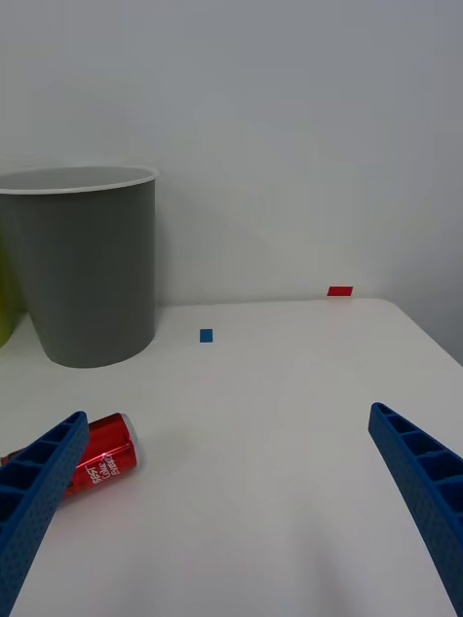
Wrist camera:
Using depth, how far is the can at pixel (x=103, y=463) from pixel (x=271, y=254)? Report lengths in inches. 16.9
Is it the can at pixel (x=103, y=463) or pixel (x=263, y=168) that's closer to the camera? can at pixel (x=103, y=463)
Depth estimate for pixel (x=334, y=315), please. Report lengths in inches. 24.8
